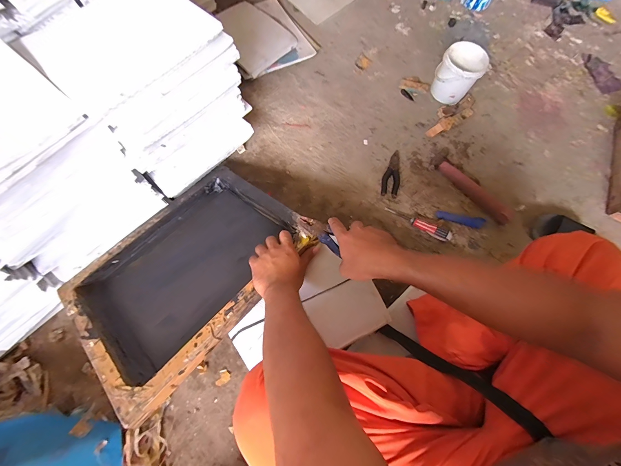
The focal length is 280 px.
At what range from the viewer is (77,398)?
0.566 m

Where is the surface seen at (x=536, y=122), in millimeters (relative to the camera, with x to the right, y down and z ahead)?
(683, -333, 856)

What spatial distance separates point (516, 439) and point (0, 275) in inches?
33.70

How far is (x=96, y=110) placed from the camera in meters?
0.435

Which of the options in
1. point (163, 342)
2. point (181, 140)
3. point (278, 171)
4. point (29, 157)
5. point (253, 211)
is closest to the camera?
point (29, 157)

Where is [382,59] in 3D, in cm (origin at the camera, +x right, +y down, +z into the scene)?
(23.2, -55.5, 90.9)

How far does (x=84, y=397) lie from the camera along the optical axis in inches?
22.36

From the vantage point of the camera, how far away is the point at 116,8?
488mm

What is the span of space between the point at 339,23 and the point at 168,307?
1008 mm

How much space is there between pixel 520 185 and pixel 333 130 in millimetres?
554

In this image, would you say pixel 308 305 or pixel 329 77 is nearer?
pixel 308 305

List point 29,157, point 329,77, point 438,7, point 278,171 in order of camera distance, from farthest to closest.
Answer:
point 438,7 → point 329,77 → point 278,171 → point 29,157

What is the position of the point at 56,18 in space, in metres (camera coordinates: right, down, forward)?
(-0.421, -0.357, 0.471)

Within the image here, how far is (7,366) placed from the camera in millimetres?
563

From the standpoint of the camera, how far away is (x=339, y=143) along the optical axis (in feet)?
2.715

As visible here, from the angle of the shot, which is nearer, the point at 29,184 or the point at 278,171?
the point at 29,184

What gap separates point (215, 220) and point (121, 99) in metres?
0.303

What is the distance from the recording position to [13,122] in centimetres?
40.9

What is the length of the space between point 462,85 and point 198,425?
1054 millimetres

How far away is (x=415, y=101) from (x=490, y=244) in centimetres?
47.2

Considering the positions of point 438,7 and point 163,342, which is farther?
point 438,7

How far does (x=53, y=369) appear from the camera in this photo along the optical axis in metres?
0.588

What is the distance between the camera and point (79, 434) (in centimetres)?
49.7
